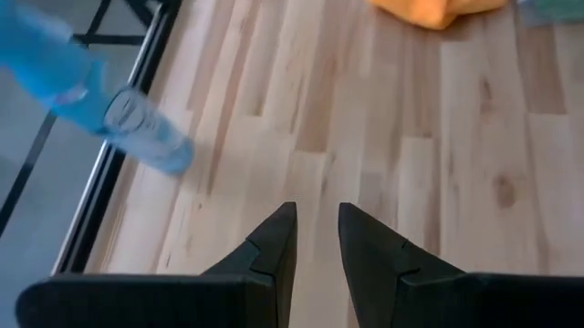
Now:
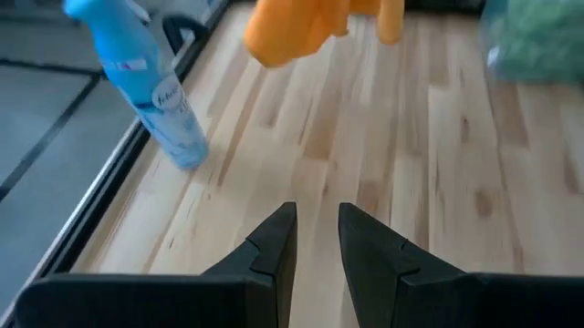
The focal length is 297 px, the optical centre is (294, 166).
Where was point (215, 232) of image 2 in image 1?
[211, 244]
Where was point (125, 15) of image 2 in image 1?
[37, 37]
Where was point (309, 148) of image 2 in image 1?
[303, 138]
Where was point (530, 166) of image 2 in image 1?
[565, 138]
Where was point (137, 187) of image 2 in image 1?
[126, 199]
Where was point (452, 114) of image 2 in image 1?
[469, 77]
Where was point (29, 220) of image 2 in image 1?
[56, 199]
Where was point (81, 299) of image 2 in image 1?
on the gripper
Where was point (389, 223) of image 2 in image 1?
[395, 222]
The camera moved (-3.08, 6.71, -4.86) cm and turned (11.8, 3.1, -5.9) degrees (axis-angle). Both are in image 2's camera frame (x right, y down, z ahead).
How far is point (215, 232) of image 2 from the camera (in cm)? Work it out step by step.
Match in image 1: (211, 244)
Lens distortion: small
Corrected for the turn = (211, 244) rotated by (-11.8, -3.1, 5.9) degrees = (174, 305)
Parallax in y = 305 - 232 = 73 px
Pixels from centre = 305 - 166 = 139 px
Depth = (focal length * move down - pixels from centre * move ahead) / parallax = (297 * 6.71 - 139 * (-4.86)) / 73 = (1992.87 - (-675.54)) / 73 = 2668.41 / 73 = 36.6 cm
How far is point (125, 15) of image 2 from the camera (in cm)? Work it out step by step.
Match in image 1: (37, 37)
Lens distortion: small
Corrected for the turn = (37, 37) rotated by (-11.8, -3.1, 5.9) degrees = (40, 75)
Parallax in x = 40 - 125 = -85 px
Pixels from centre = 40 - 294 = -254 px
Depth = (focal length * move right - pixels from centre * move ahead) / parallax = (297 * (-3.08) - (-254) * (-4.86)) / (-85) = (-914.76 - 1234.44) / (-85) = -2149.2 / (-85) = 25.3 cm
